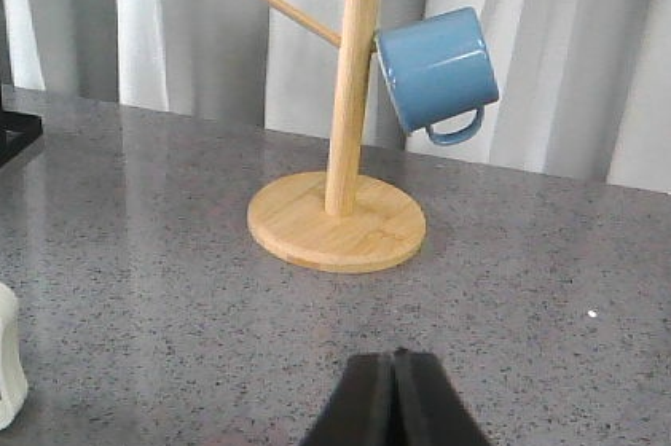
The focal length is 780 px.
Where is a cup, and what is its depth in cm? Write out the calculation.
Location: (435, 62)
Endpoints: (391, 94), (491, 67)
Apparent size = sqrt((491 - 391)^2 + (94 - 67)^2) = 104 px
Real size ≈ 6.7 cm
Depth = focal length * real size / apparent size = 780 * 6.7 / 104 = 50.2 cm
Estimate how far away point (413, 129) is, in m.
0.516
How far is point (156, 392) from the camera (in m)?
0.408
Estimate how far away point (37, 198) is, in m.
0.559
